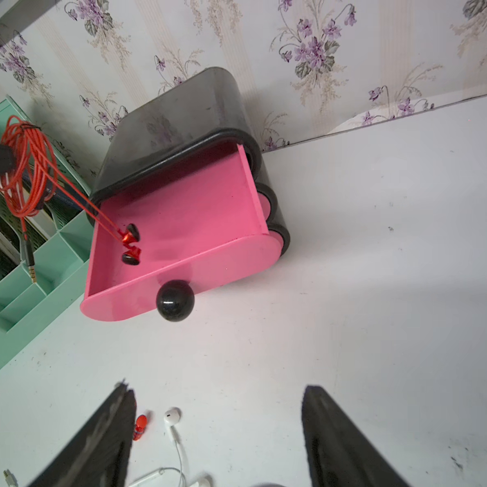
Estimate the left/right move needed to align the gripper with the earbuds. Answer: 8.5 cm left
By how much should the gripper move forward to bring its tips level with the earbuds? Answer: 19.3 cm
